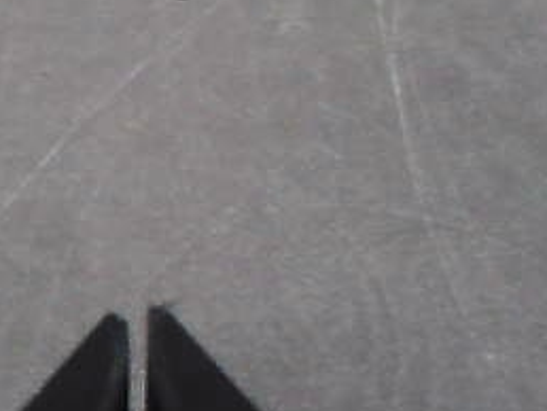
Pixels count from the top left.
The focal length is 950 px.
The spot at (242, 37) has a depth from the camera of 42 centimeters.
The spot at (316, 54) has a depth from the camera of 41 centimeters.
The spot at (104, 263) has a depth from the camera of 30 centimeters.
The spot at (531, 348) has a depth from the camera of 29 centimeters.
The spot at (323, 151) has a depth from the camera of 36 centimeters.
